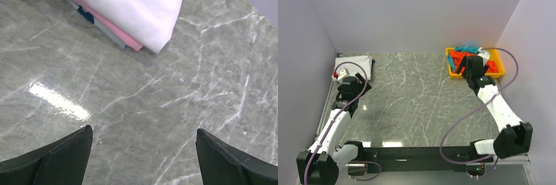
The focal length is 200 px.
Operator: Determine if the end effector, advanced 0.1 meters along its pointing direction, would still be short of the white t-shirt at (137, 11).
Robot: yep
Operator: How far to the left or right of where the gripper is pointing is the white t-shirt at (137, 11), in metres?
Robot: left by 0.014 meters
